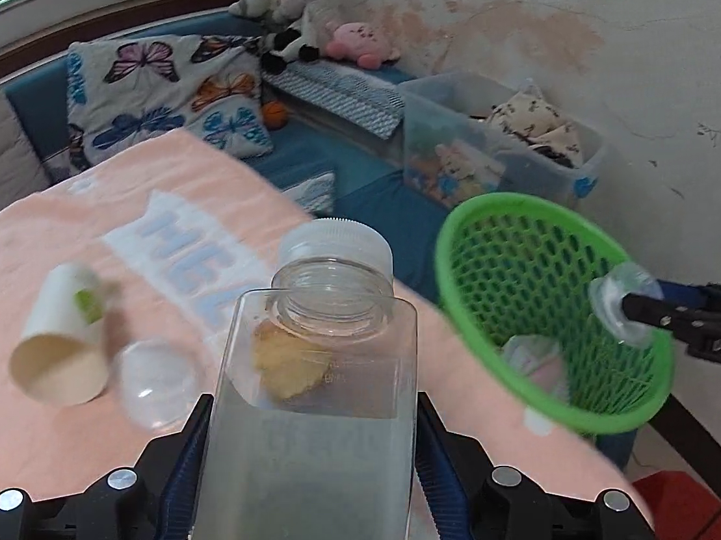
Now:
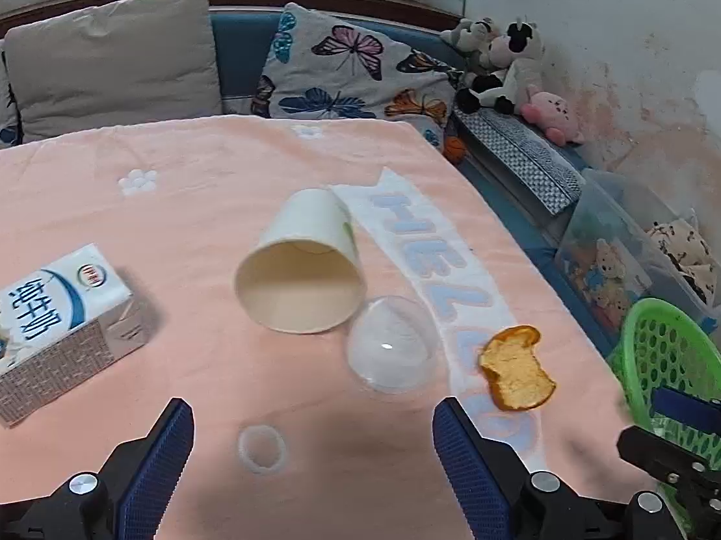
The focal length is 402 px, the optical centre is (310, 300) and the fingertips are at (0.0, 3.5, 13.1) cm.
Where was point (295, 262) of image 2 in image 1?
[47, 350]
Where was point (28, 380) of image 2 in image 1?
out of view
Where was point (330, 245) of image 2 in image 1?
[52, 331]
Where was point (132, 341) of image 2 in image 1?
out of view
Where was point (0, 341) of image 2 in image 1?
out of view
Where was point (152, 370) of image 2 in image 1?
out of view
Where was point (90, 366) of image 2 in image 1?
out of view
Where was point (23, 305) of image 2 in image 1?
out of view
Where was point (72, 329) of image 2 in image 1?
out of view
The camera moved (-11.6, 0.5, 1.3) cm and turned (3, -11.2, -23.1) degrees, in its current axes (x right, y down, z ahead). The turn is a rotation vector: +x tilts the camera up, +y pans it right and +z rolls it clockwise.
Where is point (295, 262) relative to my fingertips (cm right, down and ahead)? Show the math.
Same point in image 1: (47, 350)
Lens distortion: too large to triangulate
Depth ~ 22.0 cm
Right of the camera = (x - centre x) * depth / focal length = (295 - 310) * 22.0 / 402 = -0.8 cm
Down from the camera = (y - centre y) * depth / focal length = (262 - 300) * 22.0 / 402 = -2.1 cm
Offset = (right, down, depth) - fingertips = (-0.8, -2.1, 22.0) - (0.0, 3.5, 13.1) = (-0.8, -5.6, 8.9) cm
Between the fingers? no
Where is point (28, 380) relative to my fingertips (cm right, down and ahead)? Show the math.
Same point in image 1: out of view, so can't triangulate
Depth ~ 16.9 cm
Right of the camera ~ -14.7 cm
Down from the camera ~ 4.2 cm
Offset = (right, down, depth) - fingertips = (-14.7, 4.2, 16.9) - (0.0, 3.5, 13.1) = (-14.7, 0.7, 3.8) cm
Between the fingers? no
